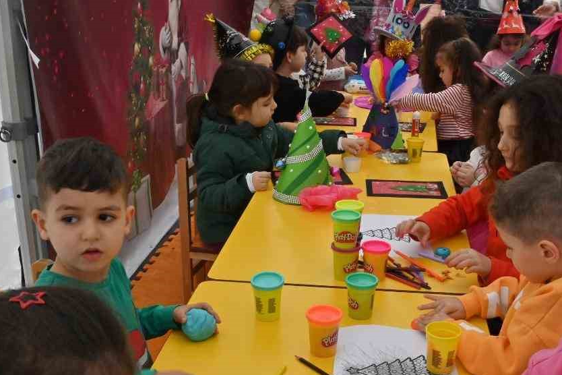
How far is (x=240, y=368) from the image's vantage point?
5.45ft

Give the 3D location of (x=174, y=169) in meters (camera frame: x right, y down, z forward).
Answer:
(-0.84, -0.13, 5.62)

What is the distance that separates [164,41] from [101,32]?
122cm

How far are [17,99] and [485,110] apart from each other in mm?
1935

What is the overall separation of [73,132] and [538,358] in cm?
269

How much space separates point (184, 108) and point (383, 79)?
5.68ft

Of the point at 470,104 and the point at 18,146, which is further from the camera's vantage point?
the point at 470,104

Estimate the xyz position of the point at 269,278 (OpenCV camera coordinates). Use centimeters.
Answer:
(-3, 25, 185)

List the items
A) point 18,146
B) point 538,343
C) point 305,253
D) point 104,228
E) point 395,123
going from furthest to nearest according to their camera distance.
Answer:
point 395,123 > point 18,146 > point 305,253 > point 104,228 > point 538,343

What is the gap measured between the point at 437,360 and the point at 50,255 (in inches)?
88.2

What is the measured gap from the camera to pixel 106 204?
1902mm

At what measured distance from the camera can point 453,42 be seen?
4.31 metres

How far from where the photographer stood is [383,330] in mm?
1836

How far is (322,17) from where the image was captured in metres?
6.72

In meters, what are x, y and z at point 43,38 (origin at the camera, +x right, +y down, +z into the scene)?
(-1.02, -0.64, 3.20)

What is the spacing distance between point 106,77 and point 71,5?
0.57 meters

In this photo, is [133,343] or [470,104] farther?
[470,104]

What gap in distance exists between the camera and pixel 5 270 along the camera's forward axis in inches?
123

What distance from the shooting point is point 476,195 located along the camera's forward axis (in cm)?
261

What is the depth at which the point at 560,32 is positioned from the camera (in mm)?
3911

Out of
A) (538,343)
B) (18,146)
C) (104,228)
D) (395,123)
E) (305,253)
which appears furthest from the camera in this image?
(395,123)

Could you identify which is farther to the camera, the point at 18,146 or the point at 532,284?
the point at 18,146

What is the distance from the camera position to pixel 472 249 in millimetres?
2493
